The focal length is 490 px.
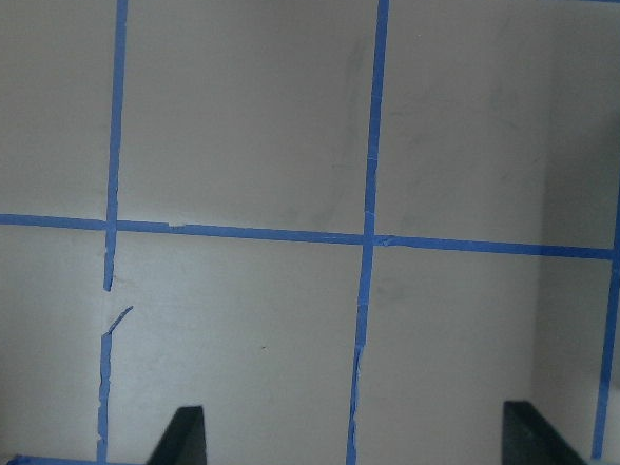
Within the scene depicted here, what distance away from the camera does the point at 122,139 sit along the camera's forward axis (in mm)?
468

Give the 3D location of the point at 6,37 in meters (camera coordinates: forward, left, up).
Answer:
(0.466, 0.287, 0.185)

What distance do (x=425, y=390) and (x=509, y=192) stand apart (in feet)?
0.677

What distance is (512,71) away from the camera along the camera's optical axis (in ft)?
1.497

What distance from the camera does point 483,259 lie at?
0.465 m

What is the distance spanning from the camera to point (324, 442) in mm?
477

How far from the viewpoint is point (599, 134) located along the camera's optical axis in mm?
457

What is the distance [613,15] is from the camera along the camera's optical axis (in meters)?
0.452

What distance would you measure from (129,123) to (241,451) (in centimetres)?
33.5

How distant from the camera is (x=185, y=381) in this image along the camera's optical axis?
478 millimetres

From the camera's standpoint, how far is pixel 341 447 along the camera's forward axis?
18.79 inches

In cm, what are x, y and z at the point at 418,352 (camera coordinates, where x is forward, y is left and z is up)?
(47.1, -10.4, -11.6)

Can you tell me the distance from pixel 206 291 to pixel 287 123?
178 mm

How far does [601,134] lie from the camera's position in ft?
1.500

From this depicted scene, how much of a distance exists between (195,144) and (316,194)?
12.4 centimetres

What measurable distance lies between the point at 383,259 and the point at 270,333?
0.426 feet

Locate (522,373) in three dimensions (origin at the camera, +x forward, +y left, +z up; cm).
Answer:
(47.0, -20.5, -13.6)

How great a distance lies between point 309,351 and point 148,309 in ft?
0.529
